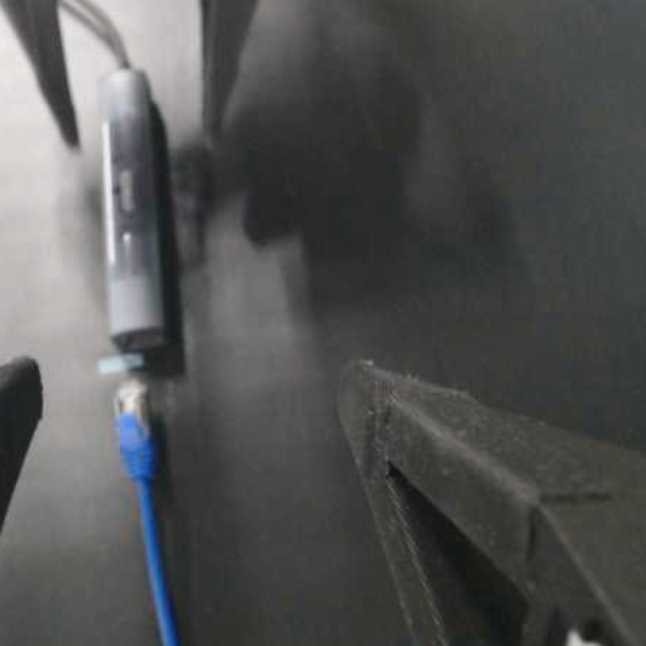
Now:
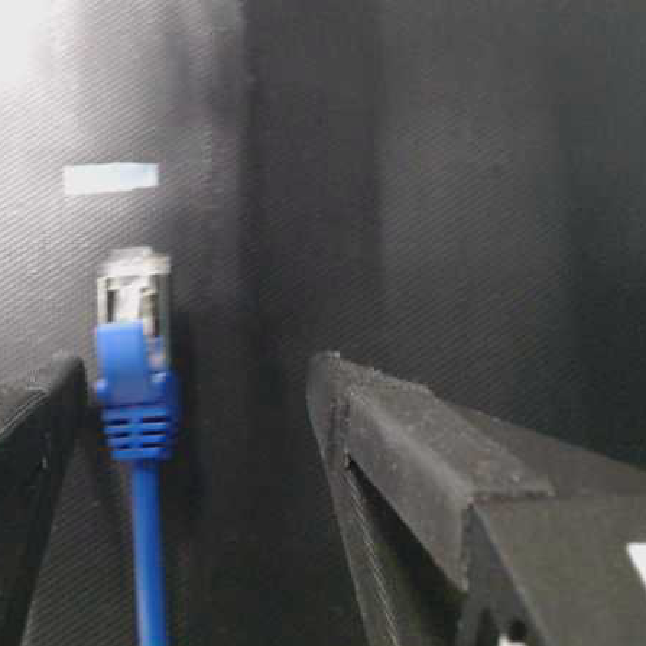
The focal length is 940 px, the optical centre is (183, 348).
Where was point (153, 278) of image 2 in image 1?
[140, 409]
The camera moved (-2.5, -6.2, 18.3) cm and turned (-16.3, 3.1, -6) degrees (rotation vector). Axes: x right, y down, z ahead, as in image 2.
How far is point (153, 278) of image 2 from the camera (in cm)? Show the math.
Same point in image 1: (140, 409)
Lens distortion: small
With the camera's turn undone = (140, 409) rotated by (16.3, -3.1, 6) degrees = (95, 130)
Parallax in y = 130 − 278 = -148 px
Pixels from centre = 130 − 348 = -218 px
Depth = (focal length × move down − pixels from centre × move ahead) ÷ parallax = (940 × (-6.2) − (-218) × 18.3) ÷ (-148) = (-5828 − (-3989.4)) ÷ (-148) = -1838.6 ÷ (-148) = 12.4 cm
